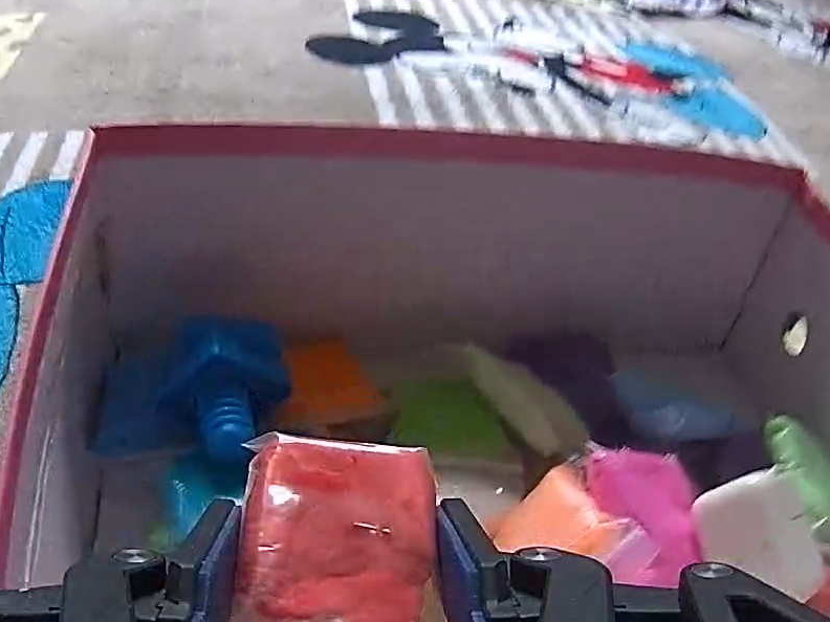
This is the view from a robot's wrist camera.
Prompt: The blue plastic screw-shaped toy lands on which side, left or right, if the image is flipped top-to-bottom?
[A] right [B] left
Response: B

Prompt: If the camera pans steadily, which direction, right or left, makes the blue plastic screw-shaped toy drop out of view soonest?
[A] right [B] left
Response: A

